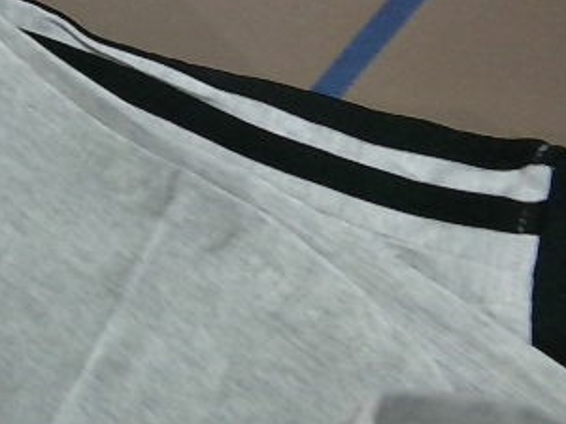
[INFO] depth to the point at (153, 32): 30.6 cm
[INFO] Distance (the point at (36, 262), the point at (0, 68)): 7.1 cm
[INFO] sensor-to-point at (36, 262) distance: 30.2 cm
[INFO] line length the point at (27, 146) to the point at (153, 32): 6.0 cm
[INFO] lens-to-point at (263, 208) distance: 29.5 cm
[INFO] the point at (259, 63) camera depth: 30.1 cm
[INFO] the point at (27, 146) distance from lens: 30.2 cm
